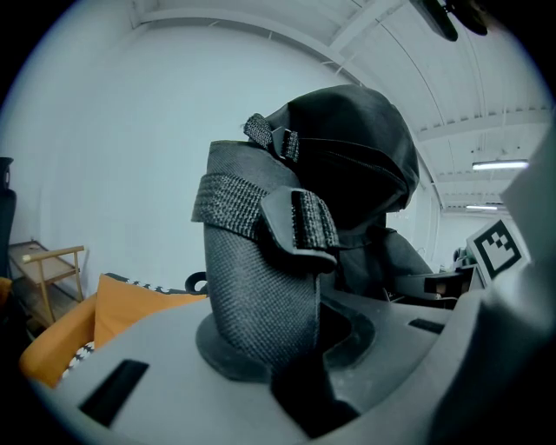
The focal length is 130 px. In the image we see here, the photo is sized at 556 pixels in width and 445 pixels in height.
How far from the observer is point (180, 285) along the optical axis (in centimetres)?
51.6

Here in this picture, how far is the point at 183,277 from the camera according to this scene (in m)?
0.525

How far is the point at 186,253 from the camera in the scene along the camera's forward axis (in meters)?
0.532

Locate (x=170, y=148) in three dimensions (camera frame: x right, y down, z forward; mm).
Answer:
(-520, -351, 471)

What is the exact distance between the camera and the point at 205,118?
1.701ft

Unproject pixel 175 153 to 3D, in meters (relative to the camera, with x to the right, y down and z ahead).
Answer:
(-0.495, -0.323, 0.483)

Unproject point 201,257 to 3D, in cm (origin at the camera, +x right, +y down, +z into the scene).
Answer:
(-37.3, 17.3, 55.9)

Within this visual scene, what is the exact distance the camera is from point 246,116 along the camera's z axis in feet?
1.964

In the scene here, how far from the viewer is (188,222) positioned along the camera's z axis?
0.534 m

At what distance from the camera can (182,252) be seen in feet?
1.724

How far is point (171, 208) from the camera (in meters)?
0.499

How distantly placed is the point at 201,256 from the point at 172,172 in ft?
1.386

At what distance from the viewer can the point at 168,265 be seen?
1.636 feet

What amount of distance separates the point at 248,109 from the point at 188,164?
45.1cm
